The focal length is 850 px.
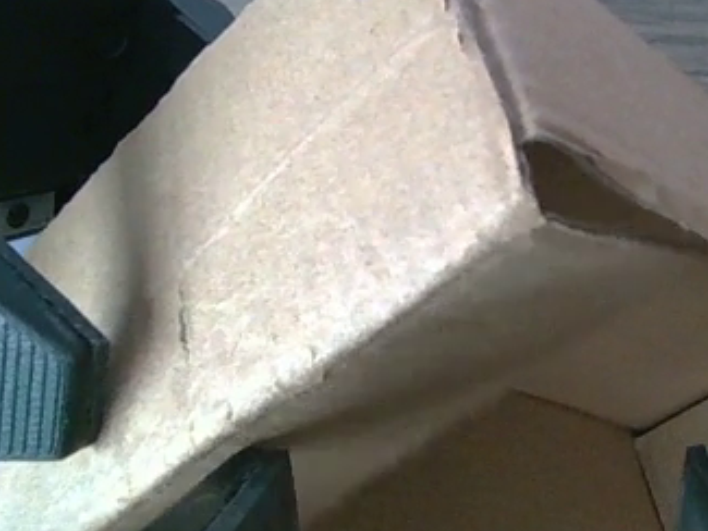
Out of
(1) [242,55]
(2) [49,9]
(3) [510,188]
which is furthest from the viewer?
(2) [49,9]

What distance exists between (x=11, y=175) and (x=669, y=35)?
218 mm

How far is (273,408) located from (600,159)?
0.040 metres

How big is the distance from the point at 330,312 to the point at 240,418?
0.050 ft

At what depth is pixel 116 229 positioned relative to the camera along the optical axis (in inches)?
4.81

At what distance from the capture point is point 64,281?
130 mm

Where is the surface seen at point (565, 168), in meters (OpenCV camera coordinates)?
(0.019, -0.009, 0.074)

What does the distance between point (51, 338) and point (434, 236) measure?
5.0cm

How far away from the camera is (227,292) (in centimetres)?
9.6

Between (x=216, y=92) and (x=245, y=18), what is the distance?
0.011m

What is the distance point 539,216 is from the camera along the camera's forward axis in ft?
0.225

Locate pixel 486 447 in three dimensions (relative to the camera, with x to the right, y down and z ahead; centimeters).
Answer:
(2.9, 3.9, 18.2)

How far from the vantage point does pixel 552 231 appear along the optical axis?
7.1 cm

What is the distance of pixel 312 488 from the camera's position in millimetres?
115

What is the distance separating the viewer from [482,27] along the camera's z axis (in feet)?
0.253

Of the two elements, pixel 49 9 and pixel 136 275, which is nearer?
pixel 136 275

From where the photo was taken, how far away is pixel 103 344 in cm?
10.4

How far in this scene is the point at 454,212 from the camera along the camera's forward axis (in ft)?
0.238

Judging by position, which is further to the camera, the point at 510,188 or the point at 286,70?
the point at 286,70

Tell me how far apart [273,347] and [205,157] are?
3.2cm

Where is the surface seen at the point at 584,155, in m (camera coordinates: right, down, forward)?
(0.020, -0.010, 0.072)

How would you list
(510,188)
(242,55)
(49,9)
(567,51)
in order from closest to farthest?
(510,188) → (567,51) → (242,55) → (49,9)

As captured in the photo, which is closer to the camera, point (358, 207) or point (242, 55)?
point (358, 207)
